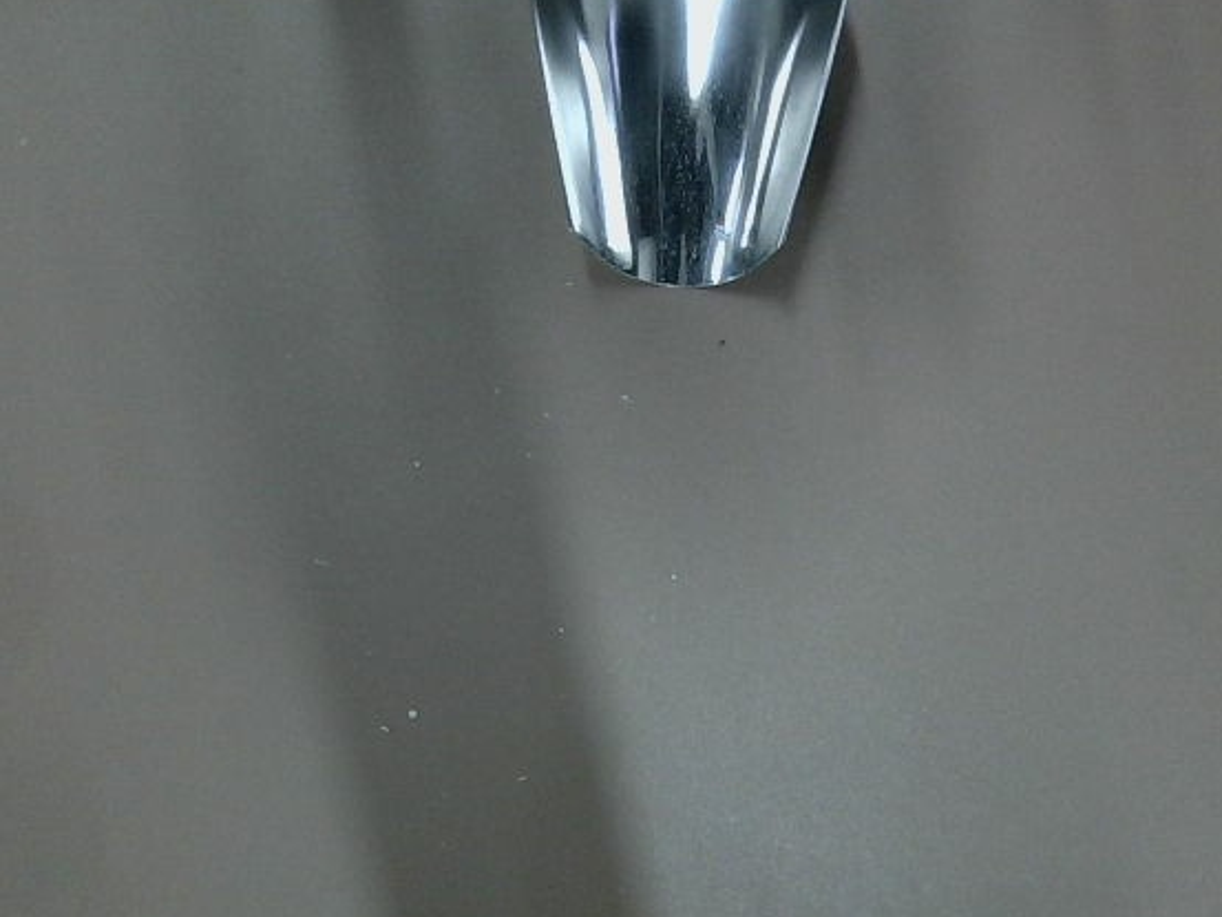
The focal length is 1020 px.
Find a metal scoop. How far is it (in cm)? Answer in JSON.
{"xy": [690, 100], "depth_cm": 32.1}
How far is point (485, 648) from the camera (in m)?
0.355
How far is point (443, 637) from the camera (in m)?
0.355
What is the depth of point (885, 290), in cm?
34.7
